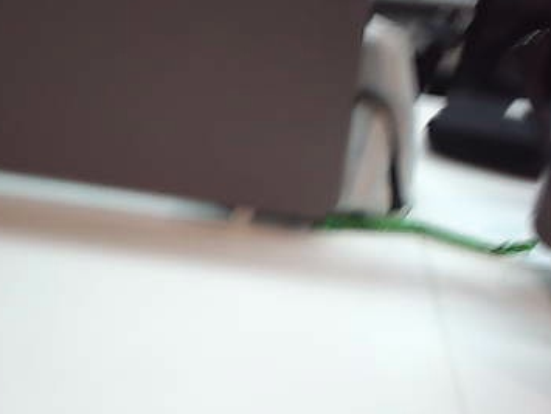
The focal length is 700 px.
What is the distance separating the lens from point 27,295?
590 millimetres

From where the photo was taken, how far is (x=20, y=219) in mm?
723

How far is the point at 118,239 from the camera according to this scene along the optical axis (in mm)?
708

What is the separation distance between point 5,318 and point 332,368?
0.863 feet

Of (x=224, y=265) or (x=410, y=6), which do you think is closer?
(x=224, y=265)

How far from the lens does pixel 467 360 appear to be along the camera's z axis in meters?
0.584

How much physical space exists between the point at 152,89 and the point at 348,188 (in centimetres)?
24.2

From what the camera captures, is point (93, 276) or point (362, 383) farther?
point (93, 276)

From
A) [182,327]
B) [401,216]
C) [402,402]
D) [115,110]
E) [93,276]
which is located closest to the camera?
[402,402]

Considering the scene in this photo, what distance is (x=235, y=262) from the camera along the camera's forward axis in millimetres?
692

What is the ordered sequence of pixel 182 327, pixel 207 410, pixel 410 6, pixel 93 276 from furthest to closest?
1. pixel 410 6
2. pixel 93 276
3. pixel 182 327
4. pixel 207 410

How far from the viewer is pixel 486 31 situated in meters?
3.123

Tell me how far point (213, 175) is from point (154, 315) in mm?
210

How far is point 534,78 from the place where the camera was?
67.2 cm

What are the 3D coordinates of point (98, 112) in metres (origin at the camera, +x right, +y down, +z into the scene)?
(-0.182, -0.097, 0.732)

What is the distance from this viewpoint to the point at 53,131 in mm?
744

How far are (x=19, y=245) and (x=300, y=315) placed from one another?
0.279 metres

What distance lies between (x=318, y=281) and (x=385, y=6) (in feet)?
11.575

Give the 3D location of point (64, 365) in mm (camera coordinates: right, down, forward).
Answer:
(-155, 116, 508)

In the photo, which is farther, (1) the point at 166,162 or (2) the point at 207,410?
(1) the point at 166,162

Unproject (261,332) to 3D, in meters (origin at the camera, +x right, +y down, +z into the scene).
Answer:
(-0.012, 0.105, 0.582)

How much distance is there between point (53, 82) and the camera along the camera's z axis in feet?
2.373

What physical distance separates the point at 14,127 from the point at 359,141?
36.9 centimetres
